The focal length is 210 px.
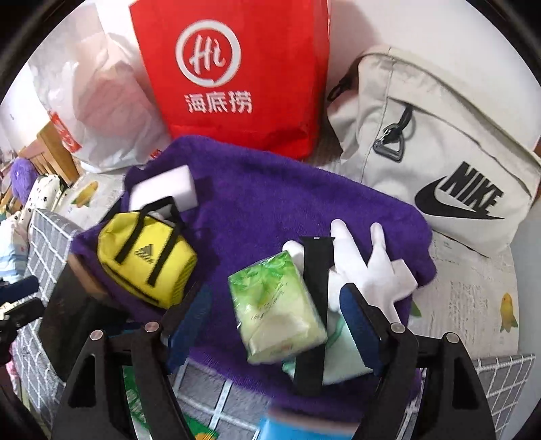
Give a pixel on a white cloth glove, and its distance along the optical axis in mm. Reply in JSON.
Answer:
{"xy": [369, 267], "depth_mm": 155}

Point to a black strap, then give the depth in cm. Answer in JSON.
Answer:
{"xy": [318, 276], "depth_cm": 16.2}

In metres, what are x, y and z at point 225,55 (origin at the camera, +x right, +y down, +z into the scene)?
(-0.051, -0.180, 0.154)

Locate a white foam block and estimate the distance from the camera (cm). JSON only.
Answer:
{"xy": [166, 193], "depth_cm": 20.6}

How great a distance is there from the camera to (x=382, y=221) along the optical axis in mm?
194

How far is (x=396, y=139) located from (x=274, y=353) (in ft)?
0.715

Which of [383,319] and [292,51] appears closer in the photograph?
[383,319]

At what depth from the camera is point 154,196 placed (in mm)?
204

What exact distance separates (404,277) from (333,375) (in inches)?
3.74

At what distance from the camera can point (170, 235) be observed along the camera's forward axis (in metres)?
0.180

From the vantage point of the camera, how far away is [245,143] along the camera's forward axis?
25.0 cm

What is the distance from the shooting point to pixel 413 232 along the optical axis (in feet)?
0.570

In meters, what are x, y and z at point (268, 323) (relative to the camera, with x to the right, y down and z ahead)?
(-0.004, 0.062, 0.130)

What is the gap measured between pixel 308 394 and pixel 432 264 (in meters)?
0.159

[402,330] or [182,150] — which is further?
[182,150]

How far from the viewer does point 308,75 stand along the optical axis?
16.0 cm

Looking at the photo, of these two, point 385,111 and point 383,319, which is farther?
point 385,111

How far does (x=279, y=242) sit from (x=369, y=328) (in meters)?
0.138

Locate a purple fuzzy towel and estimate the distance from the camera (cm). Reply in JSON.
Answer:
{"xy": [271, 203], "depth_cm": 22.9}

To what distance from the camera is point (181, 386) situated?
0.132m

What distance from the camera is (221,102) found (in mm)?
206

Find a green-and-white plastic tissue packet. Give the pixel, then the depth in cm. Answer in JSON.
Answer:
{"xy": [276, 311], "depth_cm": 13.2}
